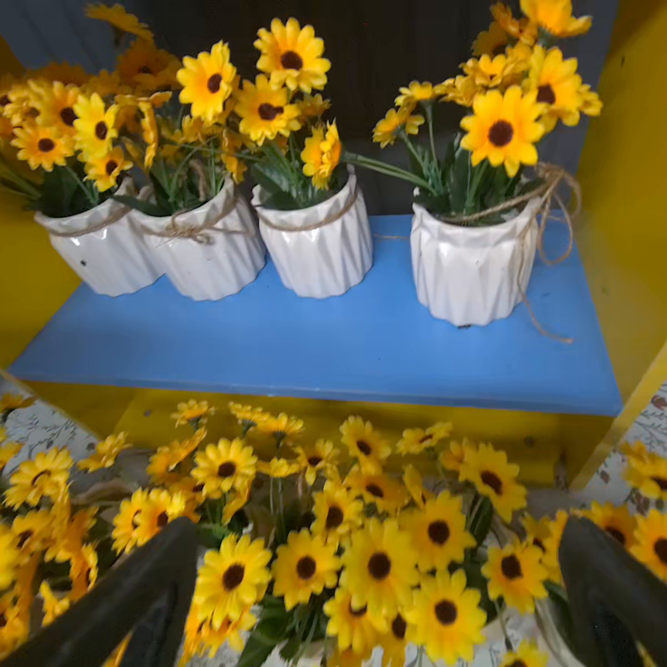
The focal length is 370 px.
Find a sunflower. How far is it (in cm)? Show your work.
Location: (446, 615)
Opposite edges: (414, 627), (481, 608)
Apparent size = √((481 - 414)² + (627 - 608)²) = 70 px
Physical size ≈ 3.6 cm
Distance = focal length × physical size / apparent size = 370 × 3.6 / 70 = 19.0 cm
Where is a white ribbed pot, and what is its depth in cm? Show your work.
Location: (324, 255)
Opposite edges: (266, 247), (368, 225)
Apparent size = √((368 - 266)² + (247 - 225)²) = 104 px
Physical size ≈ 8.4 cm
Distance = focal length × physical size / apparent size = 370 × 8.4 / 104 = 29.9 cm
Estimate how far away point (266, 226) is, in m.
0.295
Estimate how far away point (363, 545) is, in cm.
18.6
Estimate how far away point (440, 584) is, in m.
0.197
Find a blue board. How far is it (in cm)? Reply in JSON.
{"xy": [357, 346], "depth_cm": 29.5}
